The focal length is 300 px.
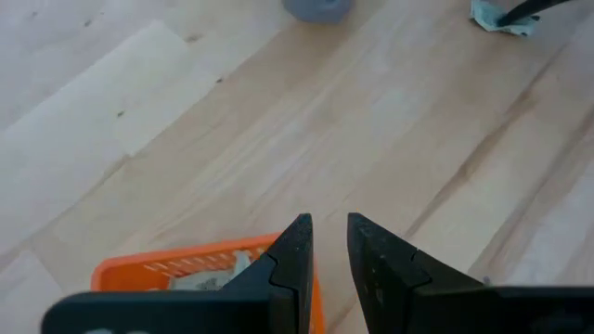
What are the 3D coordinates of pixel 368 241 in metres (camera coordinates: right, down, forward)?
(0.019, 0.019, 0.081)

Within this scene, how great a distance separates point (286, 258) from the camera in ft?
0.234

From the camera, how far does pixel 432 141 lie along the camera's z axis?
23.4cm

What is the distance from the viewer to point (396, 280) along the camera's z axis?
6.5 cm

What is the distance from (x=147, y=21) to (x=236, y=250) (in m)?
0.232

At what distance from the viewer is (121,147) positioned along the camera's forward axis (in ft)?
0.766

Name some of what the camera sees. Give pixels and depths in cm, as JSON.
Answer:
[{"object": "orange bin", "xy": [168, 272], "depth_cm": 18.4}]

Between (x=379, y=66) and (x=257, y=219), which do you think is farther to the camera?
(x=379, y=66)

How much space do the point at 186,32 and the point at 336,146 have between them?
16.9cm

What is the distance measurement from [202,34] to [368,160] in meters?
0.182

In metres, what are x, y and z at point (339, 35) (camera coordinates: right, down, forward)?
(0.035, -0.119, 0.264)

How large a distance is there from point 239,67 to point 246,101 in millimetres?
34

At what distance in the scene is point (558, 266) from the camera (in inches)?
8.11

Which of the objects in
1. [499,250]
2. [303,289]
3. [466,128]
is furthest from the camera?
[466,128]

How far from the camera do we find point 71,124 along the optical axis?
0.239 m

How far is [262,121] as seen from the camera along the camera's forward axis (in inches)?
9.43

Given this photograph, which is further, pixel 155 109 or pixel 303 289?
pixel 155 109

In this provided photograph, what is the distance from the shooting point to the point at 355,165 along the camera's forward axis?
0.228m
